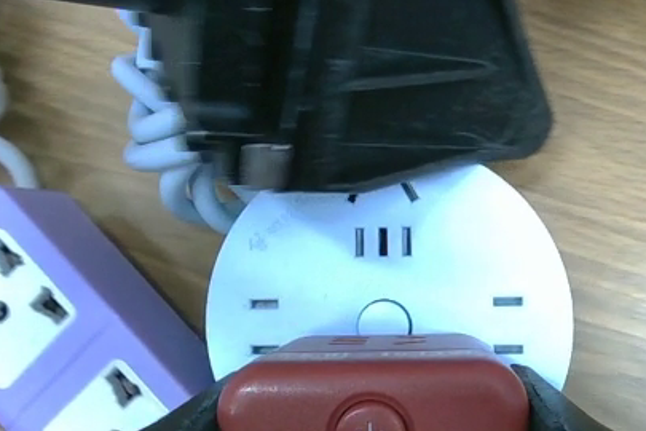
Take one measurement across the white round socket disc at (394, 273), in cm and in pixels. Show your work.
Actual span ≈ 8.9 cm
Opposite edges: (214, 267), (566, 279)
Apparent span = sqrt((566 - 214)^2 + (279 - 267)^2) = 352 px
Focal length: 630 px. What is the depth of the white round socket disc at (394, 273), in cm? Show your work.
Depth = focal length * actual span / apparent span = 630 * 8.9 / 352 = 15.9 cm
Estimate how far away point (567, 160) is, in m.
0.178
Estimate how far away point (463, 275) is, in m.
0.158
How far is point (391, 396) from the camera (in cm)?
10.8
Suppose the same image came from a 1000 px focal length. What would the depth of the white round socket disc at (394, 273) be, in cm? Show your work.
Depth = focal length * actual span / apparent span = 1000 * 8.9 / 352 = 25.3 cm
